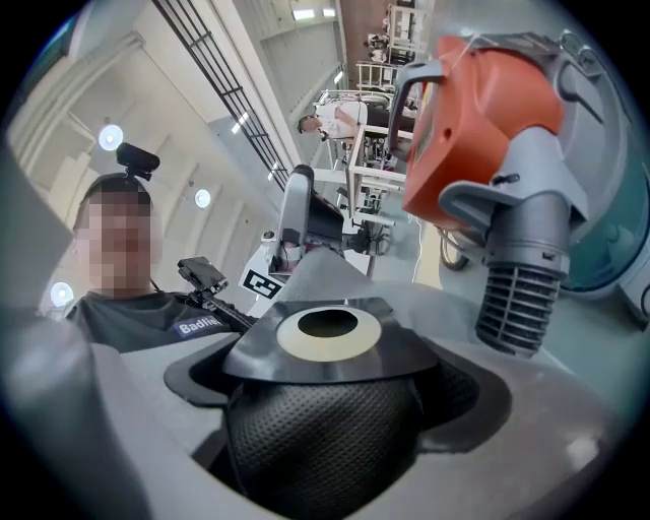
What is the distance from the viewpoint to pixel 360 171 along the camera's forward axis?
1.395m

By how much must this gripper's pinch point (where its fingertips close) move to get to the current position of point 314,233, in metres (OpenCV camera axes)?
(-0.010, -0.092, 0.107)

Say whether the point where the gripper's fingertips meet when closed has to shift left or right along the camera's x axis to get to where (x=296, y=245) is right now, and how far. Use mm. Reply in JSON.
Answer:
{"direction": "left", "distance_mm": 32}

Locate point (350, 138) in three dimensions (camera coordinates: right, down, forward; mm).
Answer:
(333, -1661, 1757)

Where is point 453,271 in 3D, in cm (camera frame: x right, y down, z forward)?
(61.1, 5.3, 61.6)

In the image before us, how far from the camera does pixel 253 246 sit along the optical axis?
756.0cm

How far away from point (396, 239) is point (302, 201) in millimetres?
2135

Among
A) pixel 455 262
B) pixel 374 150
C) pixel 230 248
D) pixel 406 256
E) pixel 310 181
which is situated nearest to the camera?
pixel 310 181

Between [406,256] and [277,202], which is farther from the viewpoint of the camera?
[277,202]

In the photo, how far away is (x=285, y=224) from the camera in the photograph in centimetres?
17.9

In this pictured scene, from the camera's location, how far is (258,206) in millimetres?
6684

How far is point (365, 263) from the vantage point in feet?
14.174

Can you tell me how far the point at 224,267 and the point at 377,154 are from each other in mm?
7005

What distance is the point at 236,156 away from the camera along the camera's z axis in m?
4.283

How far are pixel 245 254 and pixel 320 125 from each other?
696.1 cm

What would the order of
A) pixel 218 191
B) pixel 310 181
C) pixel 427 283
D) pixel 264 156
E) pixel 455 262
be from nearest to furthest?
pixel 310 181, pixel 455 262, pixel 427 283, pixel 264 156, pixel 218 191

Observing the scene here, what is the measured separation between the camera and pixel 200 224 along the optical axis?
466.3cm

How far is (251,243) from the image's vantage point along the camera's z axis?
7406 mm

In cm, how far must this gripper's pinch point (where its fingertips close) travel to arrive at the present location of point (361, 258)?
441.2

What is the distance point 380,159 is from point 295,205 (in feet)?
12.829

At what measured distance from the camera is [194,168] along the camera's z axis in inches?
148.11

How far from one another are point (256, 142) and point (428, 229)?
451.0 centimetres

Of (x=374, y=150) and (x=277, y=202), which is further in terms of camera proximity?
(x=277, y=202)

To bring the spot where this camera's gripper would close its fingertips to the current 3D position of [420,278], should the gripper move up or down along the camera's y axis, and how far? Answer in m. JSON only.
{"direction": "down", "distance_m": 0.073}

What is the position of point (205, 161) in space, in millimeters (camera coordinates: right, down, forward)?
(-4022, -3295, 3817)

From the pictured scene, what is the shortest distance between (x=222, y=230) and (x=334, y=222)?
277.86 inches

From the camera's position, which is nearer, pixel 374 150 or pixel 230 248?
pixel 374 150
